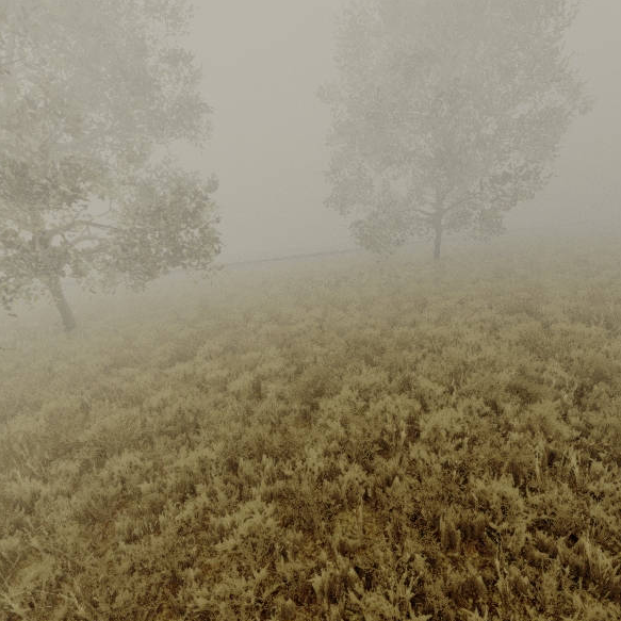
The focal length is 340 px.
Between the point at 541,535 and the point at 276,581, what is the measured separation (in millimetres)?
2778

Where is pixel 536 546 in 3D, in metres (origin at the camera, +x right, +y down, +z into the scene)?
(2.39, 2.50, 3.44)

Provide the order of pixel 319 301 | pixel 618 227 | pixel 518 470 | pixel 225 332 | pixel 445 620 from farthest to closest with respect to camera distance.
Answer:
pixel 618 227
pixel 319 301
pixel 225 332
pixel 518 470
pixel 445 620

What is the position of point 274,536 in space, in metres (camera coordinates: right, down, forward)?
(-0.37, 2.32, 3.43)

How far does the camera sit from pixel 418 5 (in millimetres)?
18991

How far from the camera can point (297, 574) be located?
3275 millimetres

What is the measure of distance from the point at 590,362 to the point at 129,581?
8.05 metres

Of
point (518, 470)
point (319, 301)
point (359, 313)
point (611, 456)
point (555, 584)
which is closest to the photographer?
point (555, 584)

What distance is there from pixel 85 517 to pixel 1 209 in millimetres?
7650

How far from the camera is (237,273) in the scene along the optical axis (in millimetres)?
29703

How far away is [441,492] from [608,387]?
4.37 m

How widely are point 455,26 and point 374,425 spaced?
21793 millimetres

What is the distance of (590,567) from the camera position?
9.96 ft

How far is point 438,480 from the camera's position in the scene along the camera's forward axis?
394 centimetres

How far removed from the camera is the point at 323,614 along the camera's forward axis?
9.99 feet

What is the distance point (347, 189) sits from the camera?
2521 cm

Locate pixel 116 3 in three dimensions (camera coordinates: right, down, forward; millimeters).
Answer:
(-6925, -10969, 12860)

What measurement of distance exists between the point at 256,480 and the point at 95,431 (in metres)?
2.82

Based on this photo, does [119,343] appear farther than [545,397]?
Yes

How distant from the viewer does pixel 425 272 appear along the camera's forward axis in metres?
19.5

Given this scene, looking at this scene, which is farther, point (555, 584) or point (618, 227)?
point (618, 227)

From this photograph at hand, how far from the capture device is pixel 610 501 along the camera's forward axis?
367 centimetres
